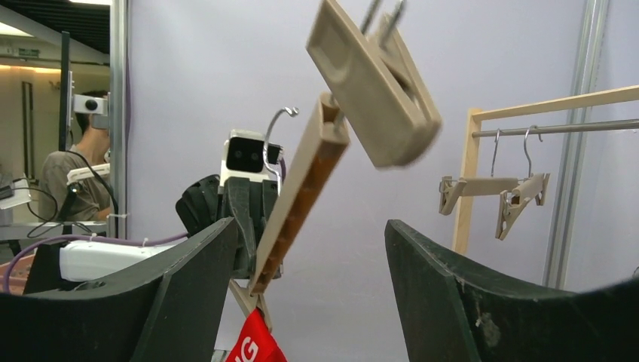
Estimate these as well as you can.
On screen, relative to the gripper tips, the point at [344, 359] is lower.
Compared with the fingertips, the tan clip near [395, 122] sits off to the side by 0.024 meters right.
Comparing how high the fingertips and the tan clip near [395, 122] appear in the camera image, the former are lower.
